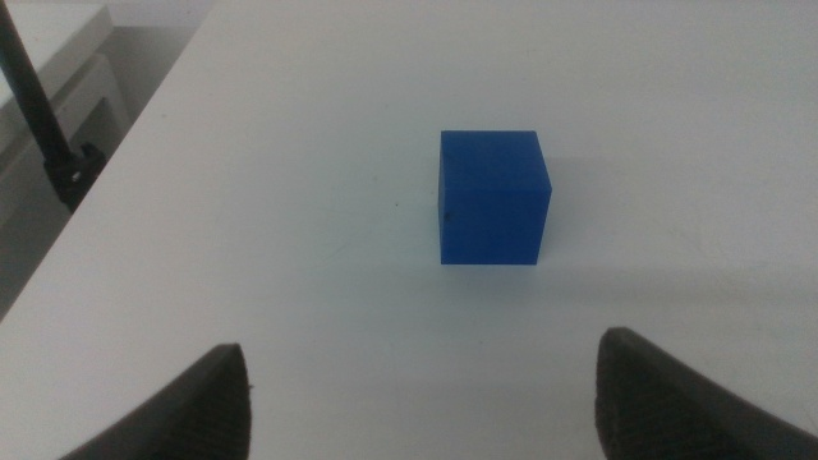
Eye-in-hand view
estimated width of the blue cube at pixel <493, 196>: 4.9 centimeters
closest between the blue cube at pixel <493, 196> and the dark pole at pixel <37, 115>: the blue cube
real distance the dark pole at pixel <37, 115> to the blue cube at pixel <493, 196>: 36.1 centimeters
